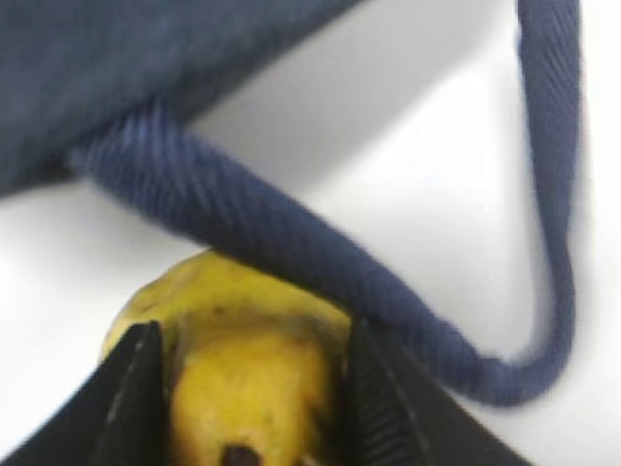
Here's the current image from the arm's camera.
The pear located at (237, 434) and the surface at (520, 462) sit about 37 mm from each other.
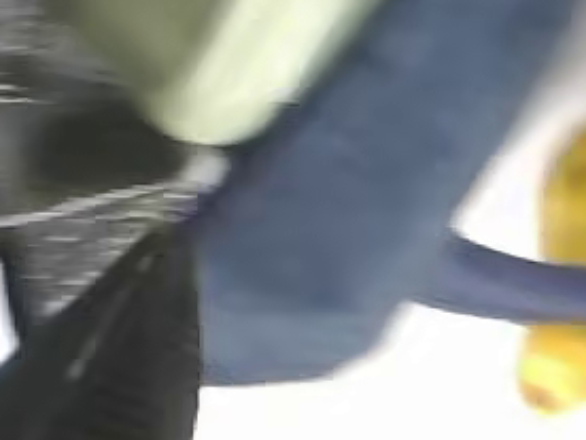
The surface at (500, 364) and the surface at (185, 387) sit about 239 mm from each other.
